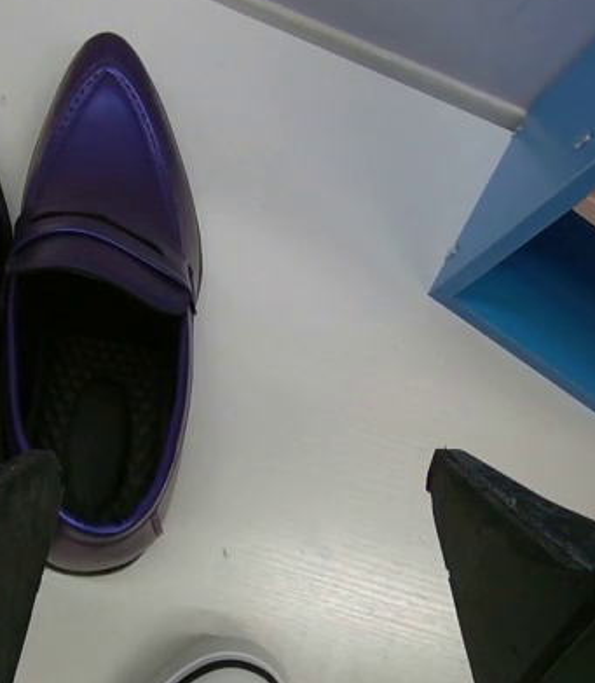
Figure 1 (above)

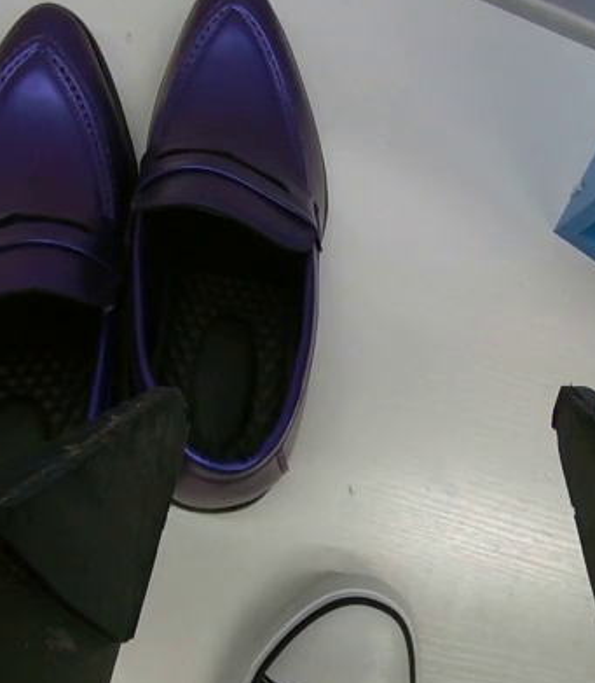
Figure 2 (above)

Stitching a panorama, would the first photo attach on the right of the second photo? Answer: yes
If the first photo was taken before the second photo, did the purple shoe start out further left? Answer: yes
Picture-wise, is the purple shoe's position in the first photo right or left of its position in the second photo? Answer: left
